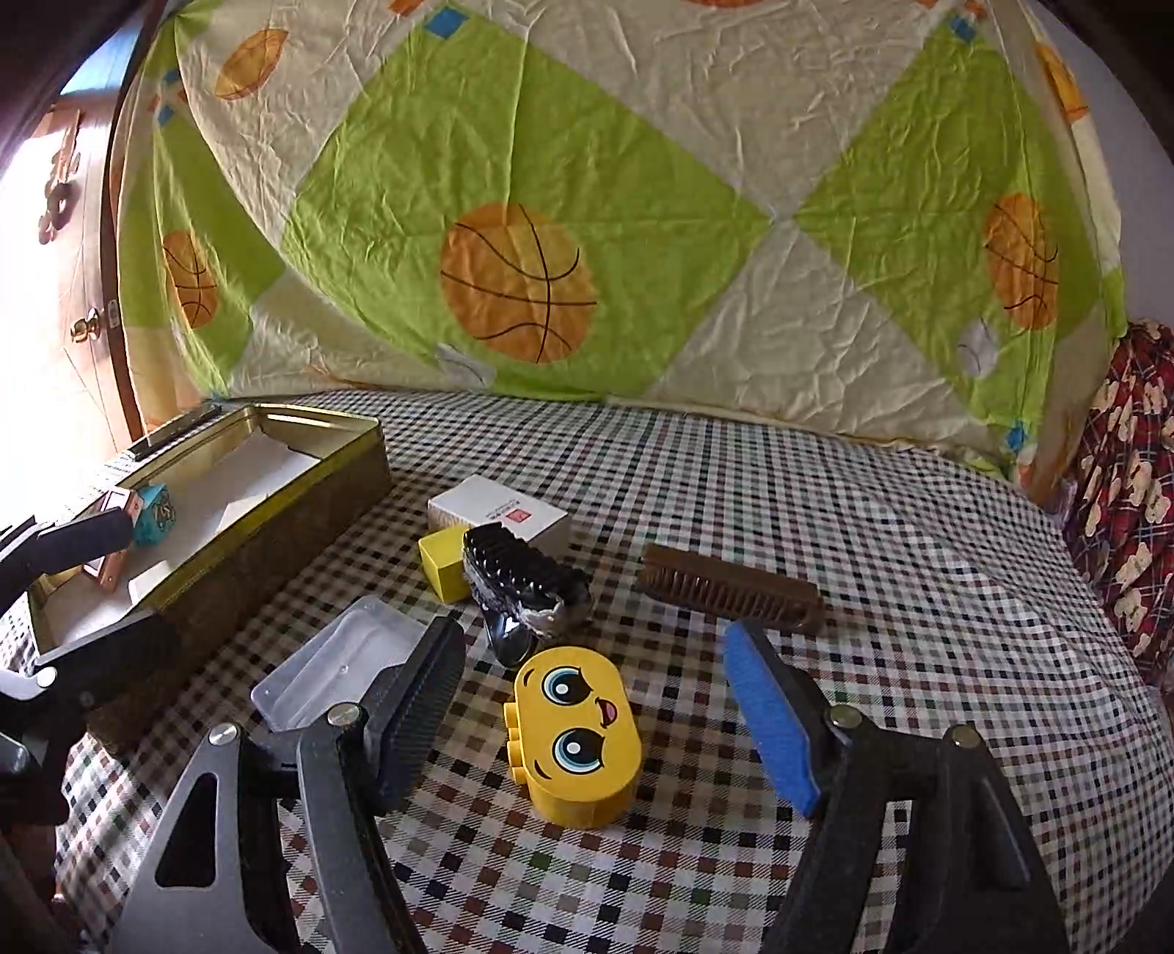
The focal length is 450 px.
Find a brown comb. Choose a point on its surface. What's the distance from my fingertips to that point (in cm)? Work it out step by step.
Where the fingertips would meet: pixel (595, 629), depth ≈ 12.9 cm
Brown comb: pixel (682, 577), depth ≈ 21.5 cm
Ahead = object depth - fingertip depth = 21.5 - 12.9 = 8.6 cm
Right of the fingertips ≈ 4.3 cm
Down from the fingertips ≈ -0.1 cm
Straight-line distance = √(ahead² + right² + down²) = √(8.6² + 4.3² + (-0.1)²) = 9.6 cm
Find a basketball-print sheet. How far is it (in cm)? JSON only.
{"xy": [833, 216], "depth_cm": 29.8}
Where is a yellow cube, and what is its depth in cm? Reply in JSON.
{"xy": [442, 548], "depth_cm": 21.6}
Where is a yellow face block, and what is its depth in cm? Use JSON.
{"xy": [572, 746], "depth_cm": 12.6}
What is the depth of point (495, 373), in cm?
44.3
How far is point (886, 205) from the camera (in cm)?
27.8
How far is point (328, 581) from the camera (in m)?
0.222
